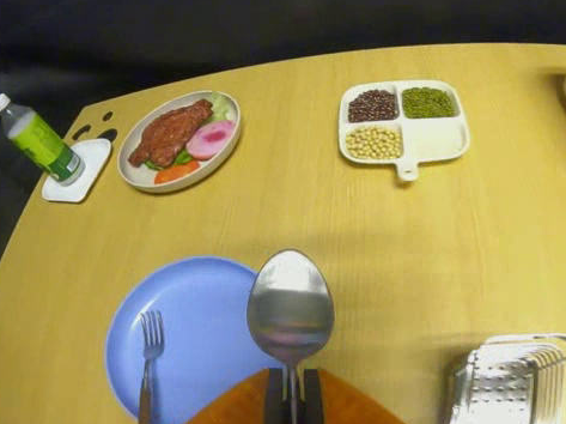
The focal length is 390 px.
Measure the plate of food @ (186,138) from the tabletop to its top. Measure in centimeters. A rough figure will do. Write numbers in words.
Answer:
Three centimetres
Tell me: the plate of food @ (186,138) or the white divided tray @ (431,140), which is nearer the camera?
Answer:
The white divided tray
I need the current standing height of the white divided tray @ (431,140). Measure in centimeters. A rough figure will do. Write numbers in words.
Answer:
Two centimetres
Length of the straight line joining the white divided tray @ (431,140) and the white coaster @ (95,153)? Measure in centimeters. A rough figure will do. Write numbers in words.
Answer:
Fifty-five centimetres
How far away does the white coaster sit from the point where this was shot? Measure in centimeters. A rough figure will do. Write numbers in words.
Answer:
Sixty-three centimetres
